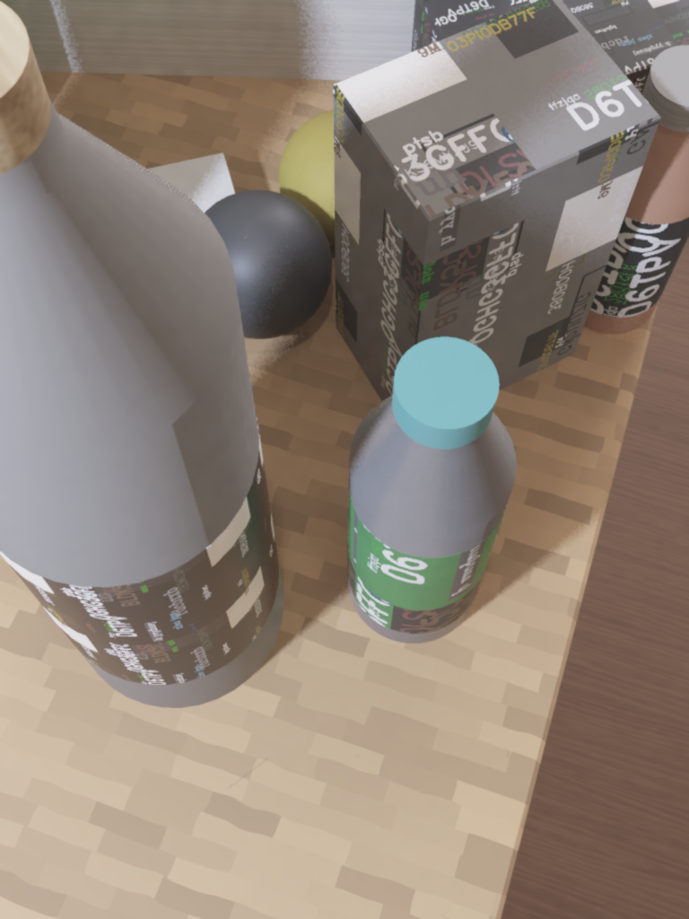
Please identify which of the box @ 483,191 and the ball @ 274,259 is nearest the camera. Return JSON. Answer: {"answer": "box"}
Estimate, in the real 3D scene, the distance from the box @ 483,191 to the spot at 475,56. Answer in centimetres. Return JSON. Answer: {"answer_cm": 5.9}
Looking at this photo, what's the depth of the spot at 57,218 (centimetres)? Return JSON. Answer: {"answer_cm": 21.4}
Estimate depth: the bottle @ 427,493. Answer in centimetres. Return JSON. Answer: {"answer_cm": 34.2}
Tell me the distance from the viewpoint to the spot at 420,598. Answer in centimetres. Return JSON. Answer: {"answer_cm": 41.0}
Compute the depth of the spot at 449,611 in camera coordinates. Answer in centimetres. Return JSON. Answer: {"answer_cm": 43.4}
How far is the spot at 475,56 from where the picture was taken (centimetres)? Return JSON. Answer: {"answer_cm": 39.1}
